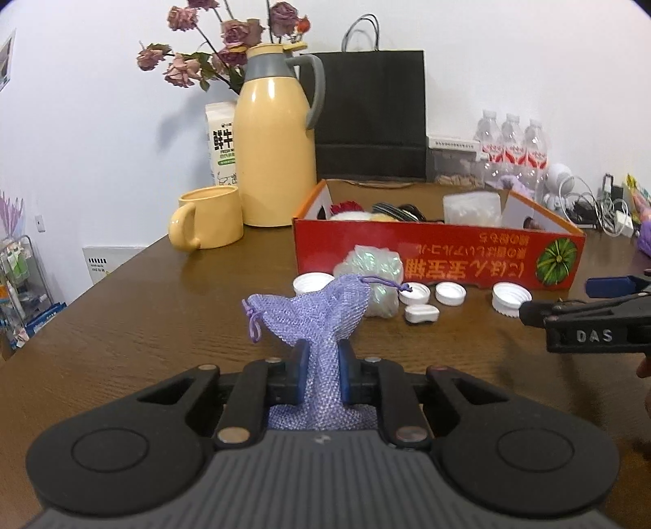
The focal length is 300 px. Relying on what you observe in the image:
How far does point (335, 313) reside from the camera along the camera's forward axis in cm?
16.0

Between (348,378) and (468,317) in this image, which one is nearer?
(348,378)

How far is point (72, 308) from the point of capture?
0.279m

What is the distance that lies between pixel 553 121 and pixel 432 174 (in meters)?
0.390

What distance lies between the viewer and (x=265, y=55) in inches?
15.30

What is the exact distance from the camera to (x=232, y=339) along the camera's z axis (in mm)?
237

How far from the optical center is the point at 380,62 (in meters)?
0.476

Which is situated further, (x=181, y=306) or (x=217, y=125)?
(x=217, y=125)

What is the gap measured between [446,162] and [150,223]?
861 mm

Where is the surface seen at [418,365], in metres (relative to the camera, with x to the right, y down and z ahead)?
(0.067, 0.066, 0.201)

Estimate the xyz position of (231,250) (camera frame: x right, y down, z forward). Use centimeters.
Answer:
(-12.9, -3.0, 41.2)

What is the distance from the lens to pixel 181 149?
730 mm

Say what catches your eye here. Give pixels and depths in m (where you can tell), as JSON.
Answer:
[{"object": "worktop", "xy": [143, 326], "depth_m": 0.252}, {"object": "purple mesh pouch", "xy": [315, 309]}, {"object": "red box", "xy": [438, 254], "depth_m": 0.277}]

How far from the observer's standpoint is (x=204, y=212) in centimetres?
39.5

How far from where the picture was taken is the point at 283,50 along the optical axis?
391mm

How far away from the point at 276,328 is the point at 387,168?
0.483 m

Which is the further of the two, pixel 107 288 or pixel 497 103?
pixel 497 103

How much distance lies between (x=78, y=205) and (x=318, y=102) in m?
1.058
